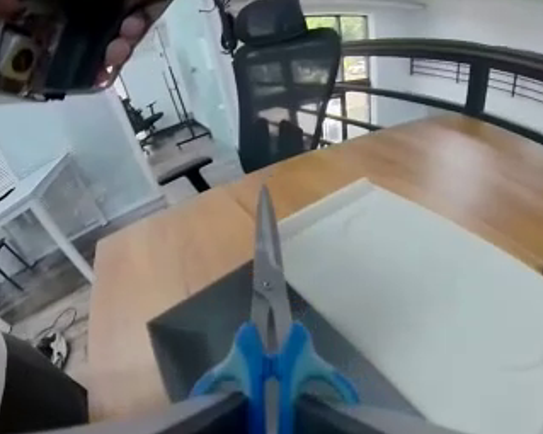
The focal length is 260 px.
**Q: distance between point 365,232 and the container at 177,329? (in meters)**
roughly 0.174 m

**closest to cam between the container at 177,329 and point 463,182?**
The container at 177,329, it seems.

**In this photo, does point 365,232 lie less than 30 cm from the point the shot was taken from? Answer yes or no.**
yes

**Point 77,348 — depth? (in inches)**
That's 43.1 in.

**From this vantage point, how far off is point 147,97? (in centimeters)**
It's about 402.0 cm away.

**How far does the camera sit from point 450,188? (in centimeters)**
37.3 cm from the camera.

